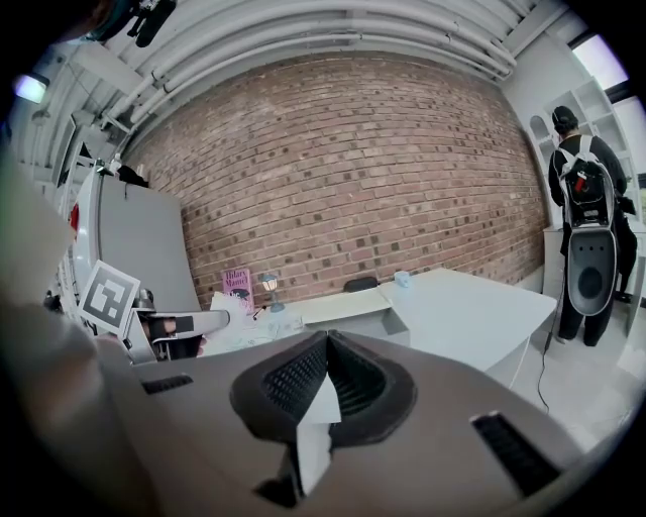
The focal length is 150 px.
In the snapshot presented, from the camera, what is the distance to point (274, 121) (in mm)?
710

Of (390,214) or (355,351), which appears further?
(390,214)

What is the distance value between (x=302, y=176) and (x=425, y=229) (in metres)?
0.72

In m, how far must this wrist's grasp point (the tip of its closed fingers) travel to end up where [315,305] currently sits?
0.39

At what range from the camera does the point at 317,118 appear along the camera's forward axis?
70.5 cm

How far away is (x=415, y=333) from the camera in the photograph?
325mm

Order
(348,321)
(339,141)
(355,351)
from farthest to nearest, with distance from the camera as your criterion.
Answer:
(339,141) → (348,321) → (355,351)

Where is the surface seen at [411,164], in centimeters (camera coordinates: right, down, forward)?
(48.2, -52.1, 71.6)

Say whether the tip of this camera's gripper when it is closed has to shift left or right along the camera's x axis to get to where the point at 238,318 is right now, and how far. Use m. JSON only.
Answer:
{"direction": "left", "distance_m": 0.122}

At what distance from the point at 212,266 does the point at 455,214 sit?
58.21 inches

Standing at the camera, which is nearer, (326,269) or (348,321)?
(348,321)

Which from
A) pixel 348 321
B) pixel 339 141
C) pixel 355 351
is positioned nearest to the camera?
pixel 355 351

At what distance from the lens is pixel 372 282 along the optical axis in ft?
2.31

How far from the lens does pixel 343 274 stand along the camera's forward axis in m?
0.77

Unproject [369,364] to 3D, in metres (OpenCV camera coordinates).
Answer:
(0.021, 0.052, 0.063)

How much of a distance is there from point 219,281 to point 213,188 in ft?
1.83

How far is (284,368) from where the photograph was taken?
62mm

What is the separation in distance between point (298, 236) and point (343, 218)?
0.25m

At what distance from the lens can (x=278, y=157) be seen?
72.8 centimetres

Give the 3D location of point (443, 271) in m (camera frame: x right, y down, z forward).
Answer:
(0.607, 0.074, 0.670)

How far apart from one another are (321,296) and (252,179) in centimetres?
73.9

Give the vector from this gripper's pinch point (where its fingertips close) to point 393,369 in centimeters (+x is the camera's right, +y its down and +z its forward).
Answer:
(3.7, -0.3, -5.1)

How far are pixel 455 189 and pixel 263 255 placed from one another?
1.19 m

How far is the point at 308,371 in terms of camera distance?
7.9cm

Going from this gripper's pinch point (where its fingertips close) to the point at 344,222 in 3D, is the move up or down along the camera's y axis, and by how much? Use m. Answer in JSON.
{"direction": "up", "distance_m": 0.224}

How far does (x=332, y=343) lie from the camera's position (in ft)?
0.31

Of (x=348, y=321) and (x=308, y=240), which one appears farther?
(x=308, y=240)
